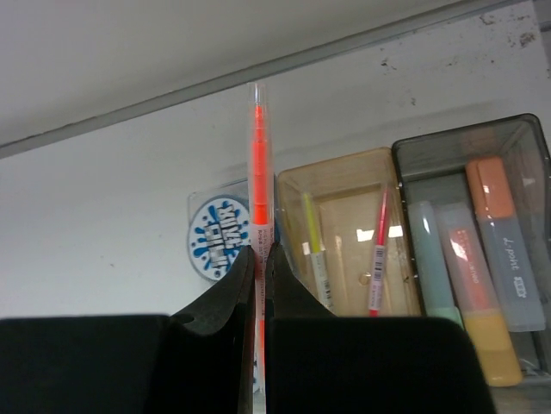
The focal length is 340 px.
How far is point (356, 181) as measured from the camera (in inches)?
10.56

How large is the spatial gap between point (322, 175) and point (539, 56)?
0.607ft

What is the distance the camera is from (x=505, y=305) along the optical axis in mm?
216

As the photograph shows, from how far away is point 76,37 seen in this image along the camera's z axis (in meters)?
0.311

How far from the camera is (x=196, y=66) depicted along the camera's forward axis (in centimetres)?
36.4

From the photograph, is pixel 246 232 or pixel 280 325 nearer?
pixel 280 325

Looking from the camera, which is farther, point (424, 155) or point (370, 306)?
point (370, 306)

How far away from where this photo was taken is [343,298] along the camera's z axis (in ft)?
0.892

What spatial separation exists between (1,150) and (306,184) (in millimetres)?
529

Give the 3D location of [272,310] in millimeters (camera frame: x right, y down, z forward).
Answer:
(-1, 24, 79)

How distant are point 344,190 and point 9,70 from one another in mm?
366

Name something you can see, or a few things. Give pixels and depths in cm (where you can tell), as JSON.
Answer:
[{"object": "blue-and-white pot", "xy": [217, 239], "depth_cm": 24.3}, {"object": "clear organiser", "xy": [345, 172]}, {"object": "yellow pen", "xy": [315, 246], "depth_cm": 25.7}, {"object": "slim orange pen", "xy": [259, 164], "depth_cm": 13.4}, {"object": "red pen", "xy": [378, 250], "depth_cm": 26.5}]

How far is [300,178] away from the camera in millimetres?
249

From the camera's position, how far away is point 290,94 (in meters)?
0.331

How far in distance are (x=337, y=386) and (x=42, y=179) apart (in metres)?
0.545

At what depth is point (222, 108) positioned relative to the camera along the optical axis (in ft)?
1.185

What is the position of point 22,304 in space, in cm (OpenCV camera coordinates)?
(-32.4, 12.1, 42.8)
